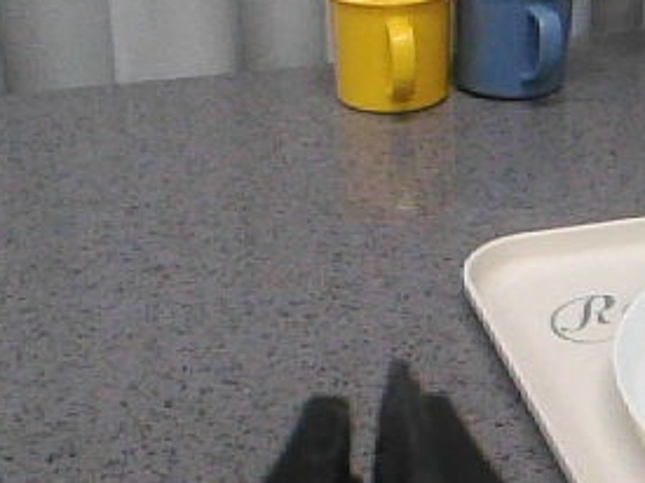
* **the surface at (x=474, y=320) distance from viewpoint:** 0.451 m
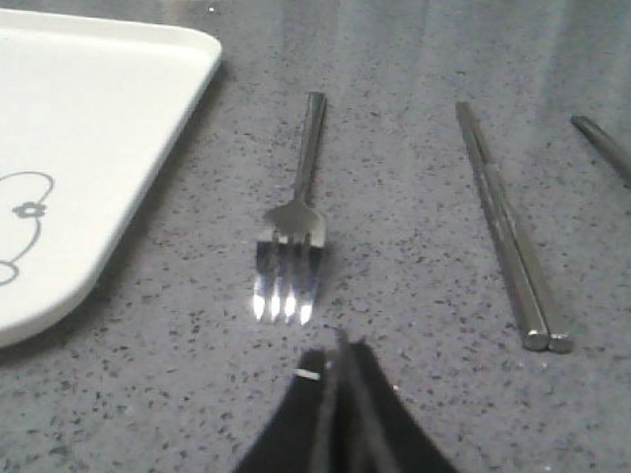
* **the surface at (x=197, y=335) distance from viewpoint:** 0.205 m
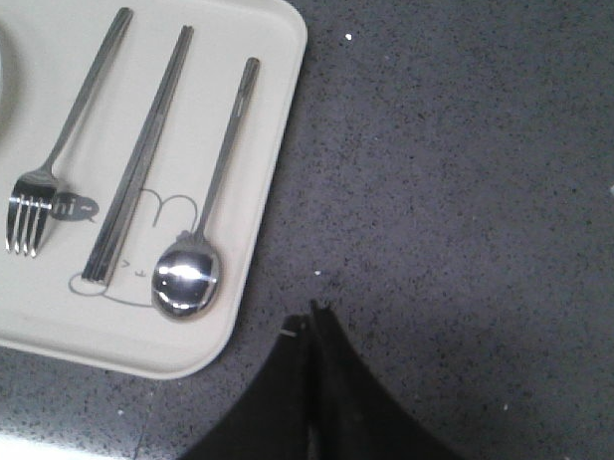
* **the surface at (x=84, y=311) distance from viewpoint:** 0.272 m
